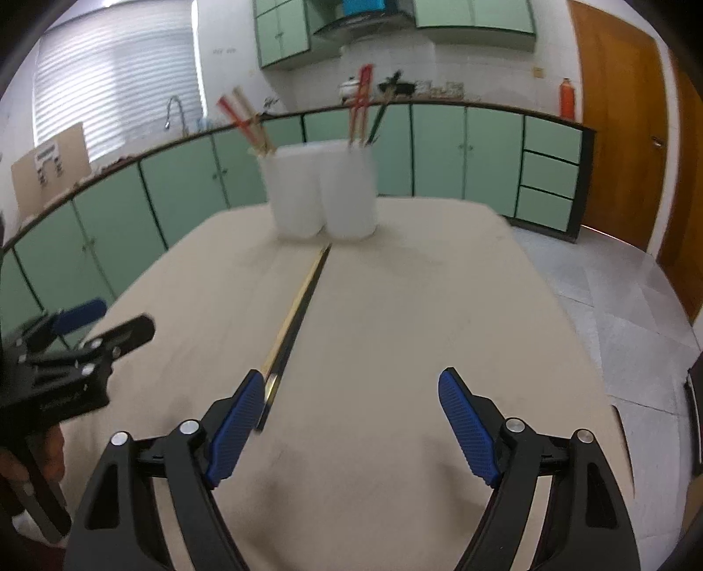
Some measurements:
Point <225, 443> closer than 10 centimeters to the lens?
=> Yes.
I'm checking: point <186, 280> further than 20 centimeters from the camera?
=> Yes.
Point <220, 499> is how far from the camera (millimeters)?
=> 110 millimeters.
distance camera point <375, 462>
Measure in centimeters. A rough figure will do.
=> 13 centimeters.
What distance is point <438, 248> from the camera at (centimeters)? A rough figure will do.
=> 31 centimeters.
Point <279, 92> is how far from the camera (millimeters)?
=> 2077 millimeters.
